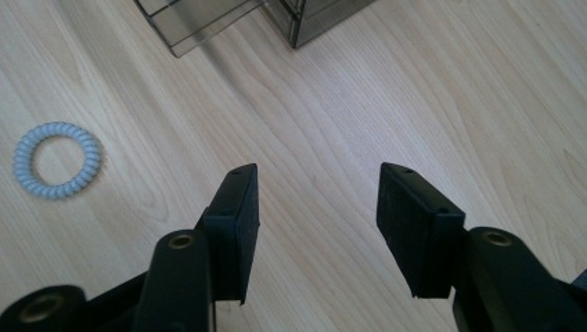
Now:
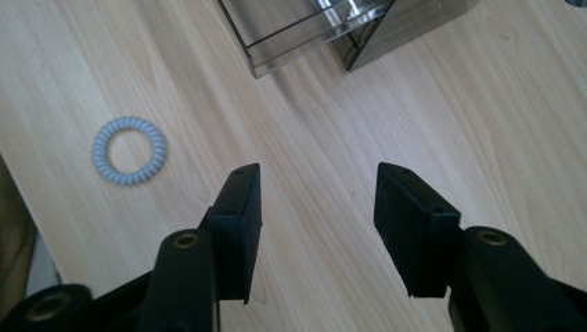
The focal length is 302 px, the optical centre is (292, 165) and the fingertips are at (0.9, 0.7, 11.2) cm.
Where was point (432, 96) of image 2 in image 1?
[388, 66]
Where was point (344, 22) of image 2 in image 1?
out of view
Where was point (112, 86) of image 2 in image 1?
[33, 91]
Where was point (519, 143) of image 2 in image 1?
[486, 106]
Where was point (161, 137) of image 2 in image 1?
[93, 141]
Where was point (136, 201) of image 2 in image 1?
[71, 215]
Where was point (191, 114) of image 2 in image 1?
[126, 112]
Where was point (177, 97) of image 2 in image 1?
[109, 96]
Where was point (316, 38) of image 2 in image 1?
[244, 4]
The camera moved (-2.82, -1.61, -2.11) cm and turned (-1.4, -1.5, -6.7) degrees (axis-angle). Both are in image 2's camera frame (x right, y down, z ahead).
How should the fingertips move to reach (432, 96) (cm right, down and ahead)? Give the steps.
Same point in image 1: (388, 66)
Lens distortion: small
With the camera's turn undone = (388, 66) rotated by (1.4, 1.5, 6.7) degrees = (409, 69)
Parallax in y = 69 − 96 = -27 px
Pixels from centre = 69 − 165 = -96 px
Depth = (focal length × move down − pixels from centre × move ahead) ÷ parallax = (302 × (-1.61) − (-96) × (-2.11)) ÷ (-27) = (-486.22 − 202.56) ÷ (-27) = -688.78 ÷ (-27) = 25.5 cm
Right of the camera = (x − centre x) × depth ÷ focal length = (432 − 292) × 25.5 ÷ 302 = 11.8 cm
Down from the camera = (y − centre y) × depth ÷ focal length = (96 − 165) × 25.5 ÷ 302 = -5.8 cm
Offset = (right, down, depth) − fingertips = (11.8, -5.8, 25.5) − (0.9, 0.7, 11.2) = (10.9, -6.5, 14.3) cm
Between the fingers? no
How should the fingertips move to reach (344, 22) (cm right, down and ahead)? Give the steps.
Same point in image 1: out of view, so can't triangulate
Depth ≈ 17.5 cm
Right of the camera = (x − centre x) × depth ÷ focal length = (344 − 292) × 17.5 ÷ 302 = 3.0 cm
Down from the camera = (y − centre y) × depth ÷ focal length = (22 − 165) × 17.5 ÷ 302 = -8.3 cm
Offset = (right, down, depth) − fingertips = (3.0, -8.3, 17.5) − (0.9, 0.7, 11.2) = (2.1, -9.0, 6.3) cm
Between the fingers? no
